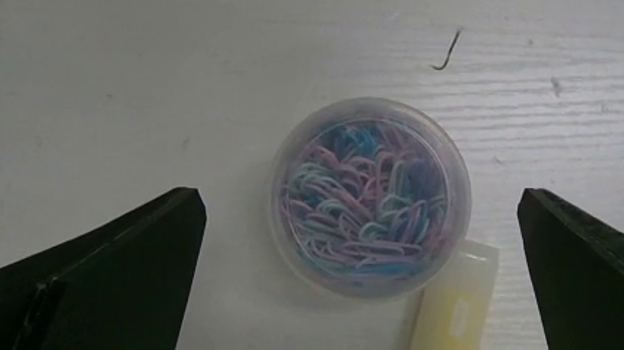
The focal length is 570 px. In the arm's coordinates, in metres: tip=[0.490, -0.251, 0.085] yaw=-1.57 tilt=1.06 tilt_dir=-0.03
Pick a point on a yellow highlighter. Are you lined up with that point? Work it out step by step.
Yellow highlighter: pixel (457, 298)
Where the gripper would land if lowered vertically: (359, 204)
Offset right in the picture ≈ 0.034 m
Offset up in the picture ≈ -0.031 m
Picture right, in the arm's axes = (cos(yaw), sin(yaw)) = (cos(-1.57), sin(-1.57)) = (0.001, -1.000)
Picture up, in the arm's axes = (-sin(yaw), cos(yaw)) = (1.000, 0.001)
Move = offset right × picture right + offset up × picture up = 0.034 × (0.001, -1.000) + (-0.031) × (1.000, 0.001) = (-0.031, -0.034) m
Target = tip + move = (0.490, -0.251) + (-0.031, -0.034) = (0.459, -0.285) m
Length of the move = √((-0.031)² + (-0.034)²) = 0.046 m
Lined up (within 0.02 m)? 0.046 ≥ 0.02, so no
